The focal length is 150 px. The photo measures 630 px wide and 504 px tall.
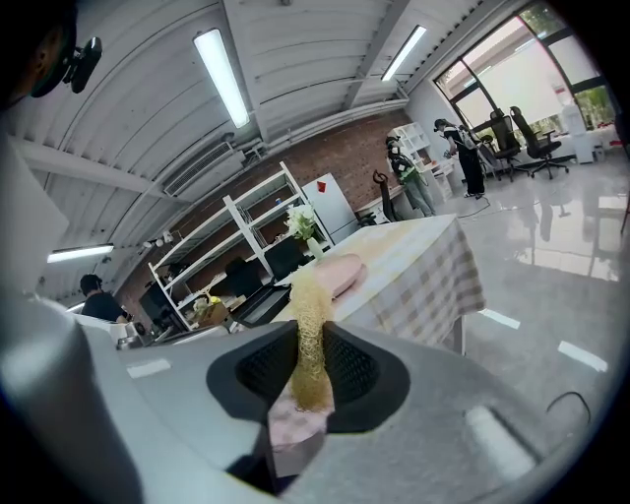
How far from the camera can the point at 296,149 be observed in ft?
8.616

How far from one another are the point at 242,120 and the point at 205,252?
2350 millimetres

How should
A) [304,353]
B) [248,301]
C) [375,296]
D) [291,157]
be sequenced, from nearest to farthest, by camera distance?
[304,353] < [375,296] < [248,301] < [291,157]

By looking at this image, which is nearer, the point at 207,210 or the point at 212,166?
the point at 212,166

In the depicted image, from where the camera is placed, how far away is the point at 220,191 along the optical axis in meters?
2.516

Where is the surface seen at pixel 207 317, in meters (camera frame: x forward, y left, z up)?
(0.858, 0.727, -0.486)

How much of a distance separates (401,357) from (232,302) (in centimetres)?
157.7

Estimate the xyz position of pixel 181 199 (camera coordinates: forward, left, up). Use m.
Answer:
(2.028, 2.252, 0.844)

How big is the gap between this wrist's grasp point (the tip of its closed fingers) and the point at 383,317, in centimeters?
27.0

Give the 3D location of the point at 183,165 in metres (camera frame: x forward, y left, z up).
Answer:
(1.714, 1.995, 1.283)

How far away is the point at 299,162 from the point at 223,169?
1.396 meters

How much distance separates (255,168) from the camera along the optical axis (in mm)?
2561

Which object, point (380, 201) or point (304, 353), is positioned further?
point (380, 201)

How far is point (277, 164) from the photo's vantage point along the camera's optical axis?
2.608 meters

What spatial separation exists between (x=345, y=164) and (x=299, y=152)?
0.942m

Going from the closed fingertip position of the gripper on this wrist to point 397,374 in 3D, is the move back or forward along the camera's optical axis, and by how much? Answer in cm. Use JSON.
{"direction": "back", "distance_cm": 6.5}

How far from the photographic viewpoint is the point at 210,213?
2.533 meters

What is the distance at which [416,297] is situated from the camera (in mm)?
310

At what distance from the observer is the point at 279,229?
2.682m

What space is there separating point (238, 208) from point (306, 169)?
145.8cm

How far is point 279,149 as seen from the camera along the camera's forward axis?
7.786 ft

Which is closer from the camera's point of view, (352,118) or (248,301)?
(248,301)

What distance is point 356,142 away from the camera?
107.59 inches

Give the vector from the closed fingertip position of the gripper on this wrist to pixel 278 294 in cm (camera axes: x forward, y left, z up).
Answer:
(50.1, 13.4, -14.6)

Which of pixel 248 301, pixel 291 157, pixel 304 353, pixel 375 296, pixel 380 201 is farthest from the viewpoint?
pixel 291 157

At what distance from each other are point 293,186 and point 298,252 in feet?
3.482

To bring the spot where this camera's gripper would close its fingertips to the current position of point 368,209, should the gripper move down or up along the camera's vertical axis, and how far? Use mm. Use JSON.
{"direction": "up", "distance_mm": 695}
